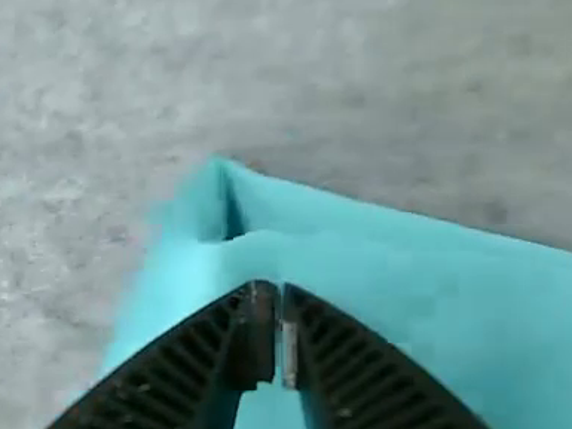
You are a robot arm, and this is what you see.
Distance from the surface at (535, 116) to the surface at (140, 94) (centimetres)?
~9.3 centimetres
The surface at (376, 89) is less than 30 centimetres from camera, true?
yes
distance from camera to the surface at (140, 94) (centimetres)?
I'd say 15.2 centimetres.
